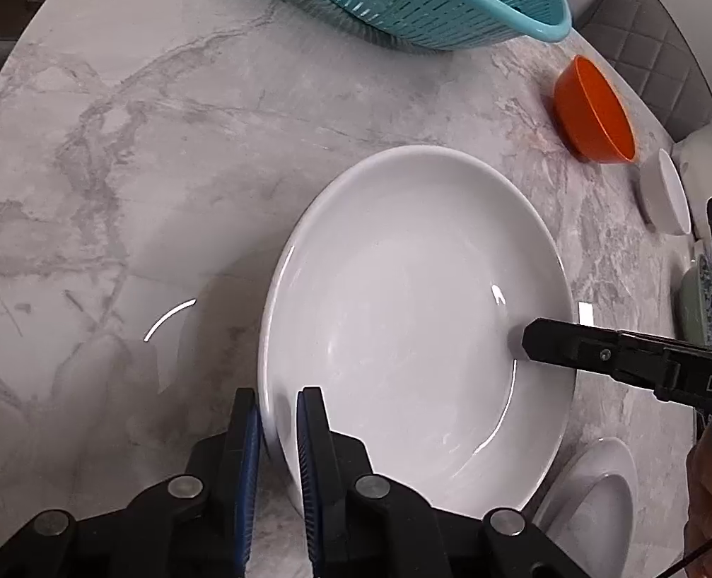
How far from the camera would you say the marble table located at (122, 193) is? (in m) 0.142
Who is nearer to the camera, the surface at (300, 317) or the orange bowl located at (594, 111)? surface at (300, 317)
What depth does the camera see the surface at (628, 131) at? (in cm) 36.8
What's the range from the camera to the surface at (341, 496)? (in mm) 79
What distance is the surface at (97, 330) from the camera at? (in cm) 12.9
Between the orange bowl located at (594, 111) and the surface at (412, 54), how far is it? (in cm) 17.2
